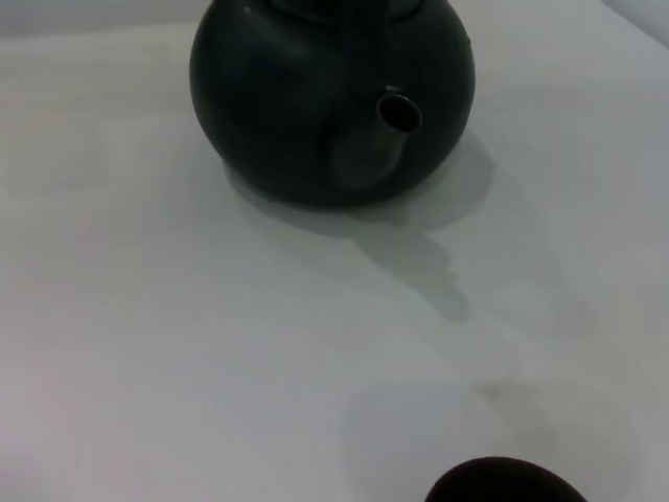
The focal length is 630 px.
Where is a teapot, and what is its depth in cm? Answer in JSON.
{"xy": [314, 93], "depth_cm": 24.2}
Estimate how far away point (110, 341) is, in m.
0.239
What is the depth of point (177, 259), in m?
0.272
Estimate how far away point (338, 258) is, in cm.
27.8
